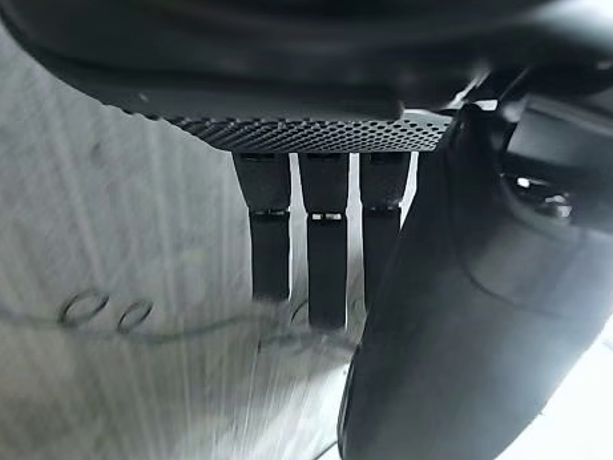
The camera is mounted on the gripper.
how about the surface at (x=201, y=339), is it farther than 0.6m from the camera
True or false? true
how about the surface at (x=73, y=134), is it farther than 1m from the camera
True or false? false
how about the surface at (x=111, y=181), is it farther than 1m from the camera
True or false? false
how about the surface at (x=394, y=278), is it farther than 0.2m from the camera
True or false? false
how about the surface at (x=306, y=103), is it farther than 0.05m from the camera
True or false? true
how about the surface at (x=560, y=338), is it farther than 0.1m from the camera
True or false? false
